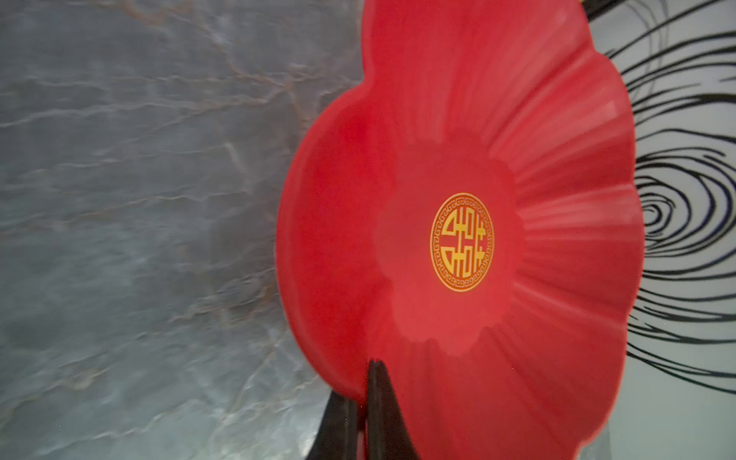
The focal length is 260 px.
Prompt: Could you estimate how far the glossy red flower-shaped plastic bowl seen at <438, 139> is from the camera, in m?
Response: 0.14 metres.

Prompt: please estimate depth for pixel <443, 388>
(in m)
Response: 0.14 metres.

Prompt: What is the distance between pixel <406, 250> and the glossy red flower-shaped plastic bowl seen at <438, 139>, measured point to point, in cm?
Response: 6 centimetres.

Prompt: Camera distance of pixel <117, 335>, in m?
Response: 0.10 metres.

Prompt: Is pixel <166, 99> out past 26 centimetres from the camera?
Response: No.

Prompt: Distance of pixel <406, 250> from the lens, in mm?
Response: 138 millimetres.

